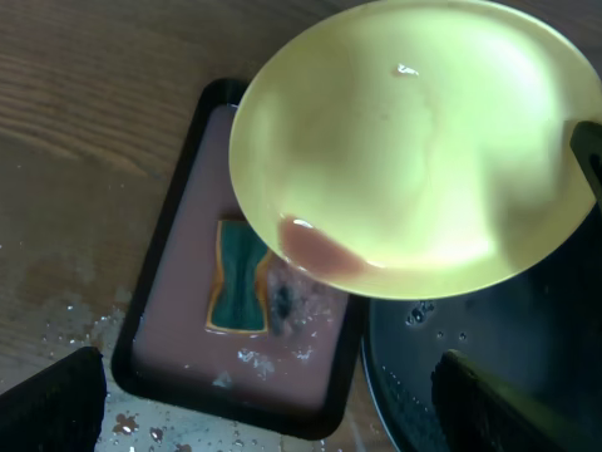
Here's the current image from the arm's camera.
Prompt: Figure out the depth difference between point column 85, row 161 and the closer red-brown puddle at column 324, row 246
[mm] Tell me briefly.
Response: About 110 mm.

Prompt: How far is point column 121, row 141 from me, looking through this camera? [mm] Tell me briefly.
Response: Around 357 mm.

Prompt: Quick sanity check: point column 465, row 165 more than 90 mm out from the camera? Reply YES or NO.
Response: YES.

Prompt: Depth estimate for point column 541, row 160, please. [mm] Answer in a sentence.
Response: That's 196 mm.

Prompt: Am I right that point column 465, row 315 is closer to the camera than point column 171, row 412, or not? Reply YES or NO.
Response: NO.

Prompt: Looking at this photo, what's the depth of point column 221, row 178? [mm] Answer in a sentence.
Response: It's roughly 368 mm from the lens.

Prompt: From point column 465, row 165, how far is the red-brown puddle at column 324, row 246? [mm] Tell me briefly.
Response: About 86 mm apart.

